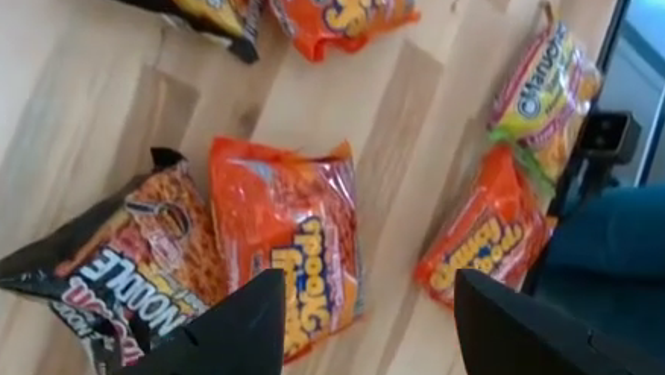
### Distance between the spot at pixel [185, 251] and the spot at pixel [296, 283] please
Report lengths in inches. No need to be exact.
3 in

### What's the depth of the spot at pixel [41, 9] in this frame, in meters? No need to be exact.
0.28 m

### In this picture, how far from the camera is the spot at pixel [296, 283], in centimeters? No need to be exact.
31 cm

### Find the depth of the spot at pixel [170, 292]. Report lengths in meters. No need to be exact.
0.28 m

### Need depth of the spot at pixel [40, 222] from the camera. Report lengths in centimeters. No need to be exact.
28 cm

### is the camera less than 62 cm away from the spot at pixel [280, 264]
Yes

